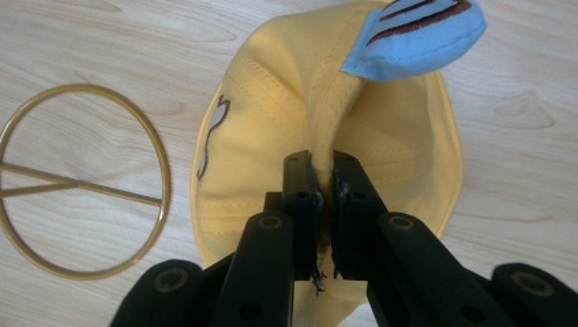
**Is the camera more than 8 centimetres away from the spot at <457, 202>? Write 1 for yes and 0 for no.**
1

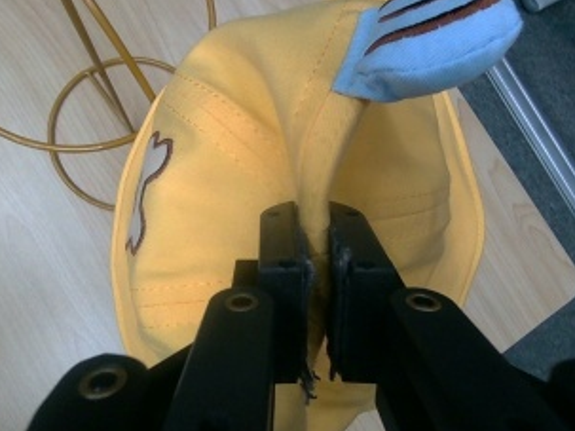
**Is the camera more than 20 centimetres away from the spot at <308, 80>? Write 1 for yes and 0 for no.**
0

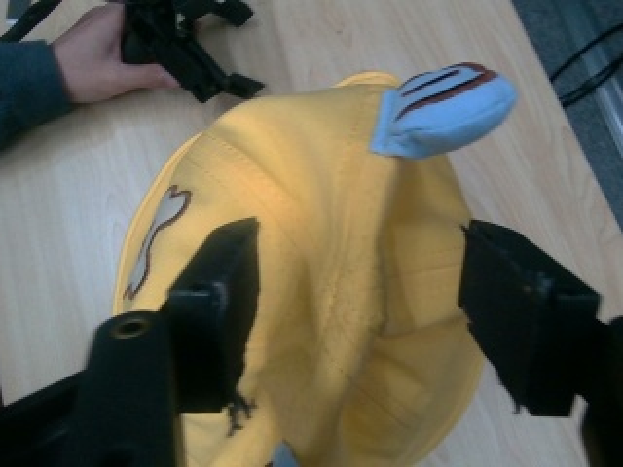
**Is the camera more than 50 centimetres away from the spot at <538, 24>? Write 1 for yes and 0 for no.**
1

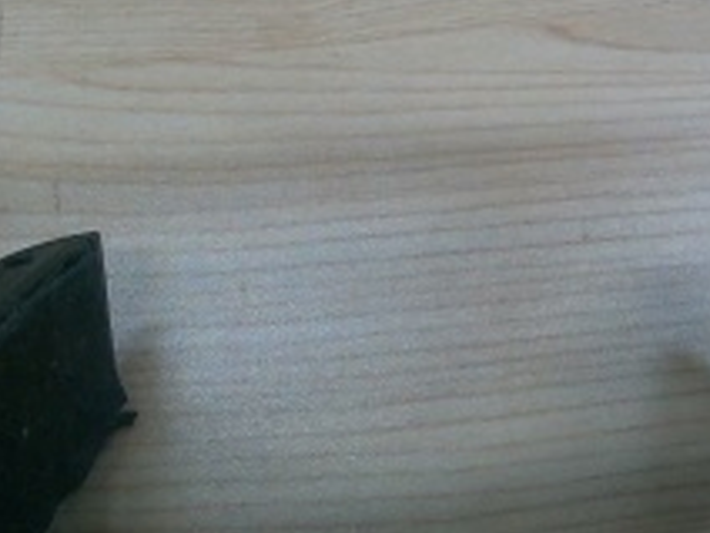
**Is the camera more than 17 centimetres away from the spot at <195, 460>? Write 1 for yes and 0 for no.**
0

